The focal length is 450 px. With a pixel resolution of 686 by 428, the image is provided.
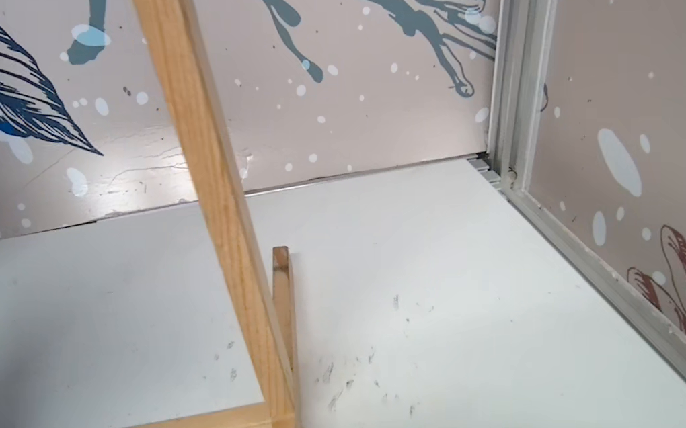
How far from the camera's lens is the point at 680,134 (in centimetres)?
31.4

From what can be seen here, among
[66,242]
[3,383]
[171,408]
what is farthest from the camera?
[66,242]

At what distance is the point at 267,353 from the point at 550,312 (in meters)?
0.200

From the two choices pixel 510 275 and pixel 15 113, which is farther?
pixel 15 113

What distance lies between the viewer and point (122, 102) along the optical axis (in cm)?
47.0

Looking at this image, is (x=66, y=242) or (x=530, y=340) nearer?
(x=530, y=340)

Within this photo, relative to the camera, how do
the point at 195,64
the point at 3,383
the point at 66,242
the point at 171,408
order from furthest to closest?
the point at 66,242, the point at 3,383, the point at 171,408, the point at 195,64

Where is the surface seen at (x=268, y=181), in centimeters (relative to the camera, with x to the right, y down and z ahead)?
(-8.2, -3.1, 52.2)

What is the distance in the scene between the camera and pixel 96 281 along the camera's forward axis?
0.368m

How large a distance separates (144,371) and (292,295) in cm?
10.5

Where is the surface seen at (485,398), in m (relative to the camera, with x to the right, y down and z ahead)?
(0.081, 0.098, 0.243)

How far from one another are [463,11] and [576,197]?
0.217 m

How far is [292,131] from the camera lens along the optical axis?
51.3cm

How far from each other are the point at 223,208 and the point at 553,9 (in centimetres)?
40.3

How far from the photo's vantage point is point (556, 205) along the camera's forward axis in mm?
466

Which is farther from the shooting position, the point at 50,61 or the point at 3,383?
the point at 50,61

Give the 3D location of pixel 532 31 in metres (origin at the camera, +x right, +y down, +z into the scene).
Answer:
(0.186, -0.164, 0.453)

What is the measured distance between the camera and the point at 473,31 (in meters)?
0.505

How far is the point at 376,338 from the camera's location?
28.9cm

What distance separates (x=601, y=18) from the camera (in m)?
0.376

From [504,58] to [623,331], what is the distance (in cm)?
30.3

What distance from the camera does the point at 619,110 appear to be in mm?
368

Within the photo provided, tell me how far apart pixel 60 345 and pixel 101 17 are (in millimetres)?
283
